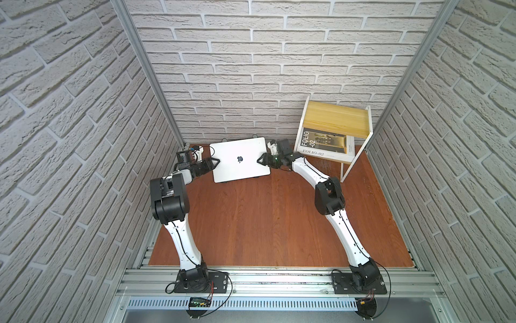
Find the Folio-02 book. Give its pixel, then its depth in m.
(312, 142), 0.966 m
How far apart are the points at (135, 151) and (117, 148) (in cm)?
10.0
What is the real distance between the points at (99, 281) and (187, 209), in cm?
41.2
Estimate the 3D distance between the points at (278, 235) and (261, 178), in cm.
31.8
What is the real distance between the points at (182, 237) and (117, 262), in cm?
35.8
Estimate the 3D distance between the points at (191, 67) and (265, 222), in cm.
79.1
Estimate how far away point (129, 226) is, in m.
0.79
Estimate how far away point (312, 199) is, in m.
0.99
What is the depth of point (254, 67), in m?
0.89
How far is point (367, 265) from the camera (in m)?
0.67
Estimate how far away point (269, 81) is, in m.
0.95
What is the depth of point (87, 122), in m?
0.59
